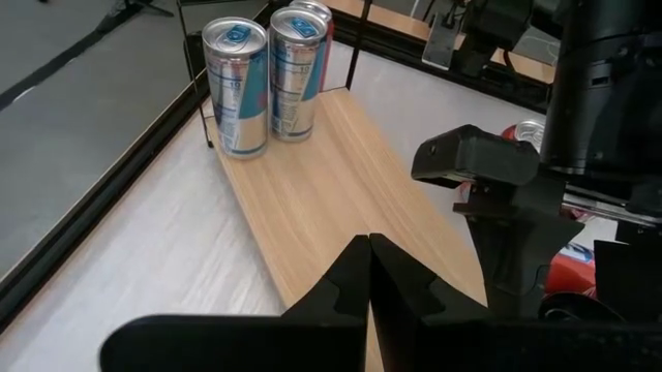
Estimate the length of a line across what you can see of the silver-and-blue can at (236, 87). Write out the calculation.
Physical size ≈ 4.8 cm
Edge pixels: (211, 91), (265, 84)
Apparent size = √((265 - 211)² + (91 - 84)²) = 54 px
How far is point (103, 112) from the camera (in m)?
1.50
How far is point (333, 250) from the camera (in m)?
0.33
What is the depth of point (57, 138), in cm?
138.4
